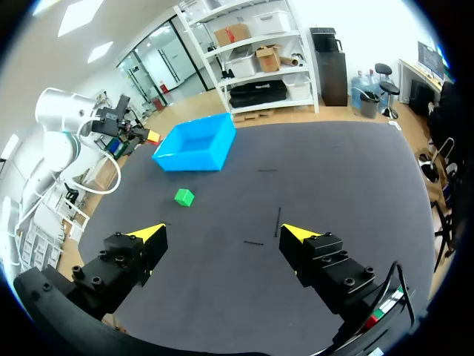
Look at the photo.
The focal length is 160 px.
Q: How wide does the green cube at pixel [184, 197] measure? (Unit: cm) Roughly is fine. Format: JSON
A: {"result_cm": 5}
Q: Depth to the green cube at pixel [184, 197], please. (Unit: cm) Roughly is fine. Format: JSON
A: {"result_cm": 35}
